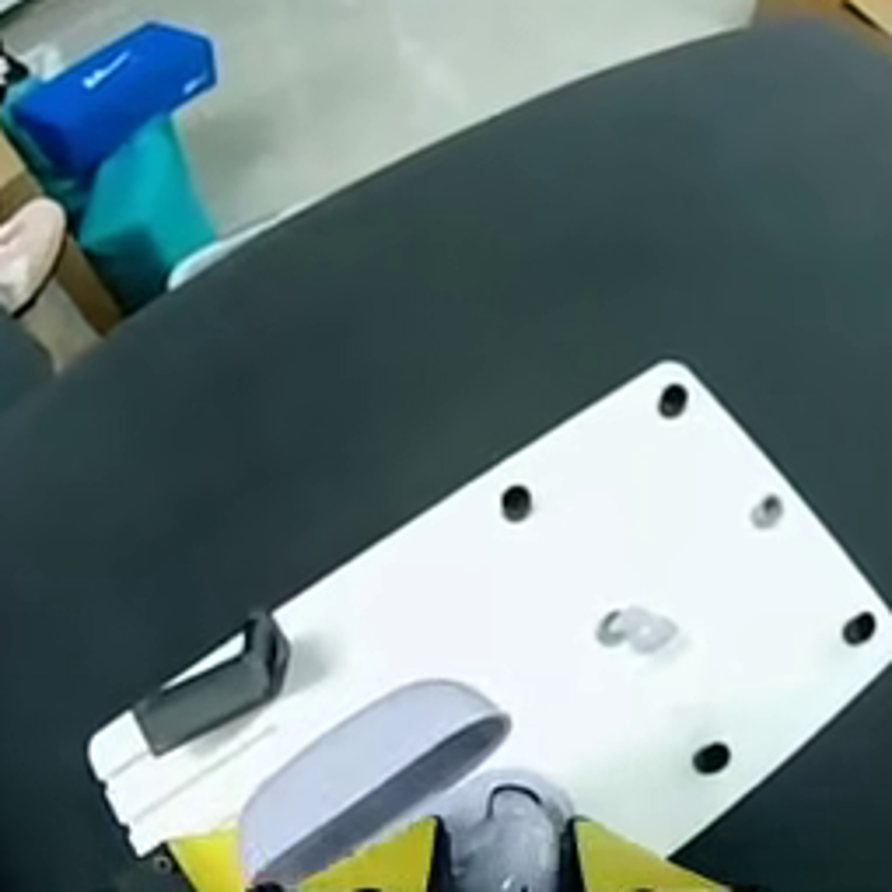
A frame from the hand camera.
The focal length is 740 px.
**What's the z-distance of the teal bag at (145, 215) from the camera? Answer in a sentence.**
It's about 931 mm away.

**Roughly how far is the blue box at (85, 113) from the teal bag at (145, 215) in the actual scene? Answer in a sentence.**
It's about 232 mm.

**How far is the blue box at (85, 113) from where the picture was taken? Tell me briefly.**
Approximately 881 mm.

